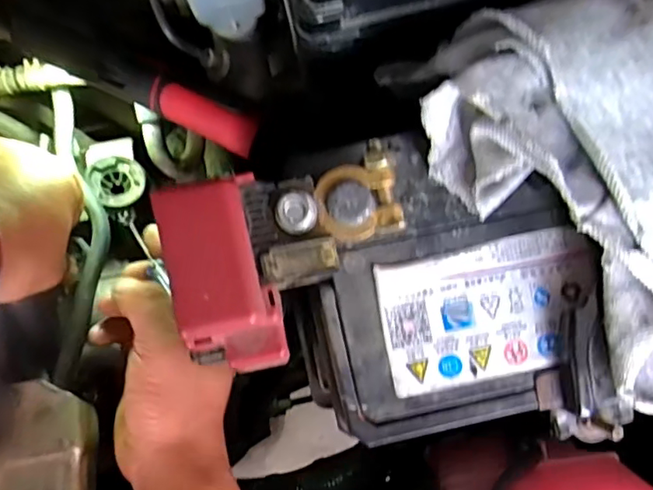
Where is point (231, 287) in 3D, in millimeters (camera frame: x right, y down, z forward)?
(-32, 15, 192)

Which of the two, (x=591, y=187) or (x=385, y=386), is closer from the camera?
(x=591, y=187)

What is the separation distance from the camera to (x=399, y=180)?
240 mm

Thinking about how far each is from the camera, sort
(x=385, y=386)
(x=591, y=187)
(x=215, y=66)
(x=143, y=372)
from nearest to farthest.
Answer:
(x=591, y=187)
(x=385, y=386)
(x=143, y=372)
(x=215, y=66)

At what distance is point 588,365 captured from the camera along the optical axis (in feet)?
0.728

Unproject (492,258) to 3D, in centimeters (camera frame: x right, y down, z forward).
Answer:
(7.0, 0.6, 23.6)

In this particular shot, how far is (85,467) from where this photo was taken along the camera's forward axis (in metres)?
0.313

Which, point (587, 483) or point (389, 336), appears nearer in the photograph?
point (389, 336)

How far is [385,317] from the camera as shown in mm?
233

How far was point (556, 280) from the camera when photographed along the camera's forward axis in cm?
23.5

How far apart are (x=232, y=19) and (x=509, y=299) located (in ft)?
0.731

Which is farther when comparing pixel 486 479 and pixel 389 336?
pixel 486 479

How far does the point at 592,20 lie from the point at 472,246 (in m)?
0.094

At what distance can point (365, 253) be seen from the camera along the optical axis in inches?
9.29

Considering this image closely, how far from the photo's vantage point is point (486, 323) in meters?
0.234

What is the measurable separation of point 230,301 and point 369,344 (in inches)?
2.70

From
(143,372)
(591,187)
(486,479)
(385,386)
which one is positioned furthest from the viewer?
(486,479)

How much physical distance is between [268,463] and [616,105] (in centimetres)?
91.6

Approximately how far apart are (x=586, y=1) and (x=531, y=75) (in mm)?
41

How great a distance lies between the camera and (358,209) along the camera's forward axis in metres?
0.216

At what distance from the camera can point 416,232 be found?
23.8cm

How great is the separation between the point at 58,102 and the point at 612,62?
1.049 ft

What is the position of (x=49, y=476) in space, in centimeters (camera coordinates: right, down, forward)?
(-15.0, 12.7, 30.3)
